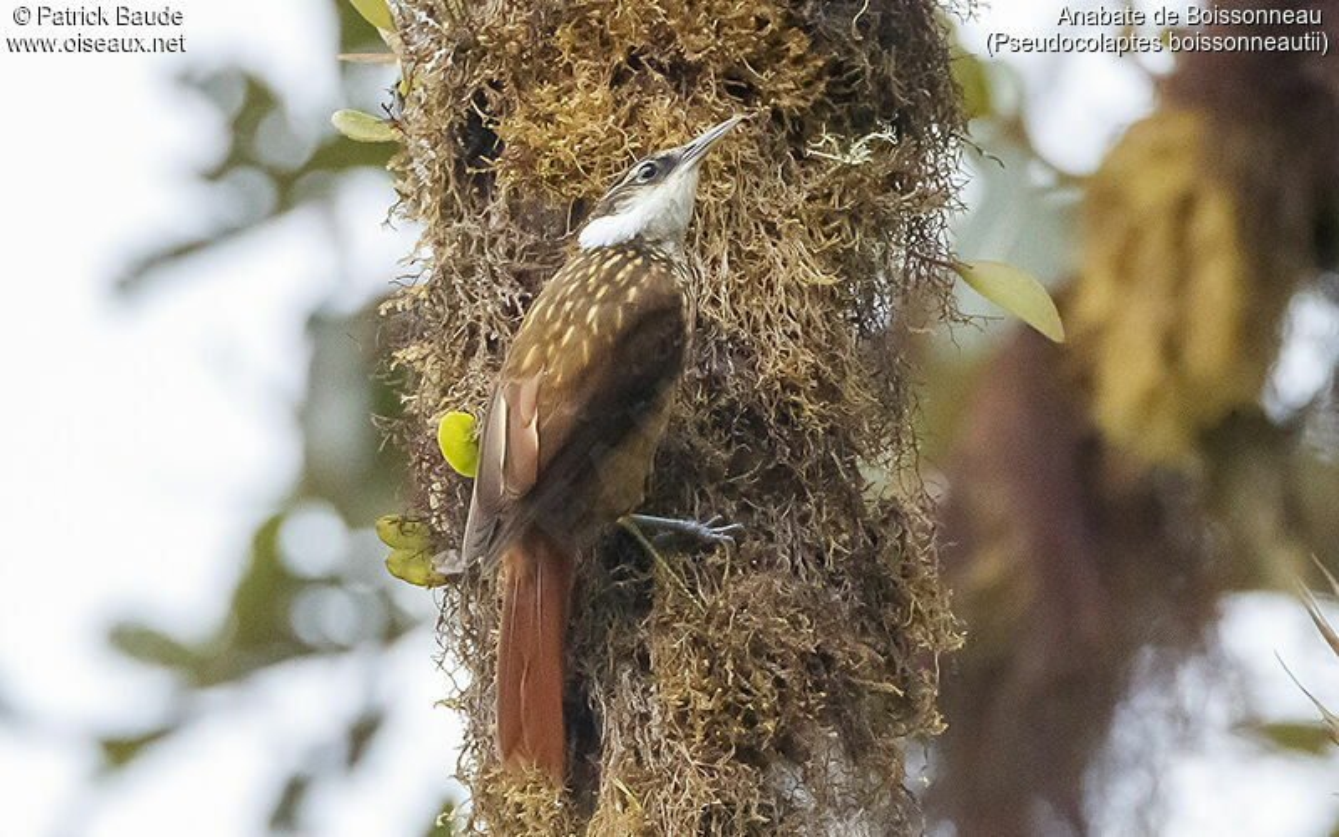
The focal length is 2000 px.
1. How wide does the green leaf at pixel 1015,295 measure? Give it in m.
approximately 0.014 metres
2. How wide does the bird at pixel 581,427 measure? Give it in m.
approximately 0.077 metres
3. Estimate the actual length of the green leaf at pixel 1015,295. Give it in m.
approximately 0.042 metres
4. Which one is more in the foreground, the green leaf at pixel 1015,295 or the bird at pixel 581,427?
the bird
